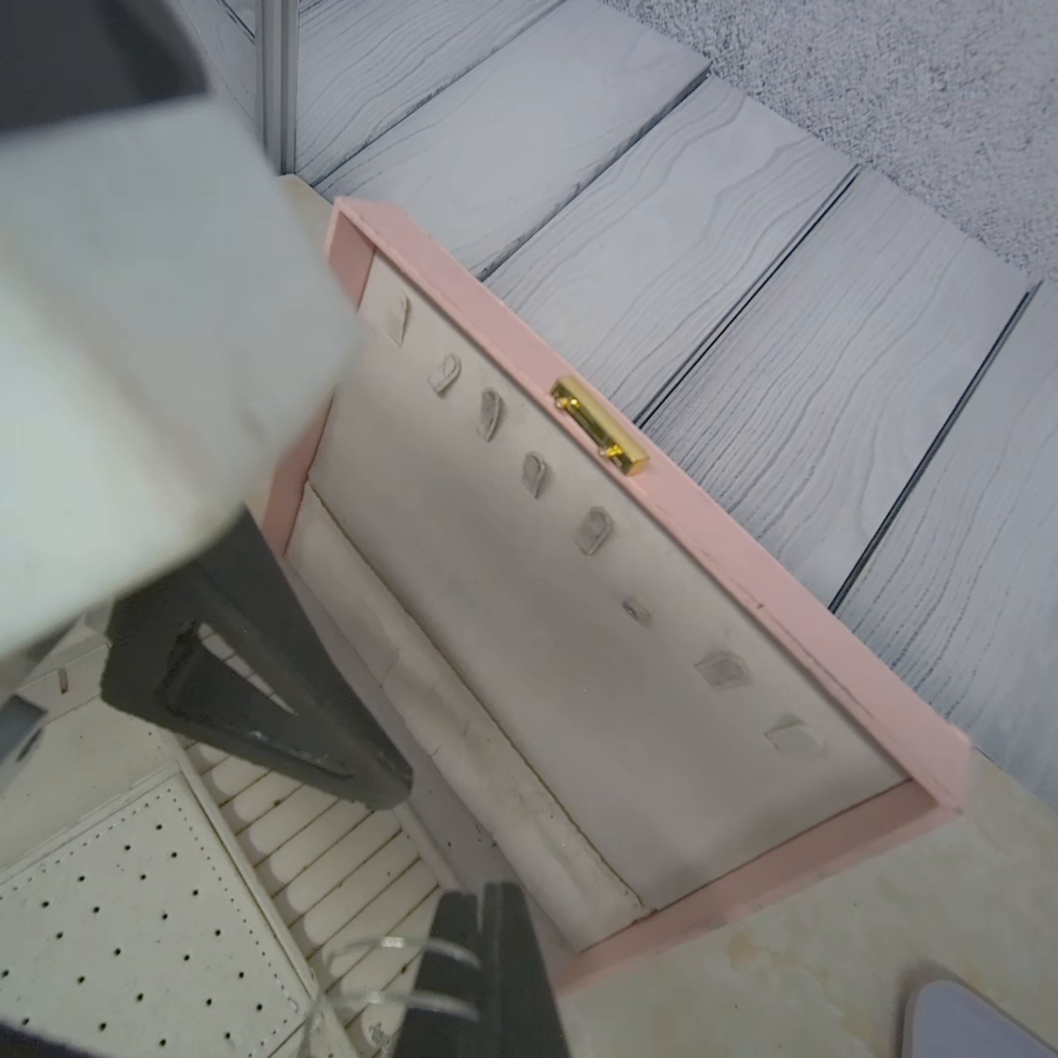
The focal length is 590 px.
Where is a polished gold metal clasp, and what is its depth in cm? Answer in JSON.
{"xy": [573, 398], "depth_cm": 17.6}
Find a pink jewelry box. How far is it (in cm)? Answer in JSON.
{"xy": [679, 740], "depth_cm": 20.1}
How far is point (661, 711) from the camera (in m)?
0.201
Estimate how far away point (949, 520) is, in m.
0.413
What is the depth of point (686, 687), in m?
0.190
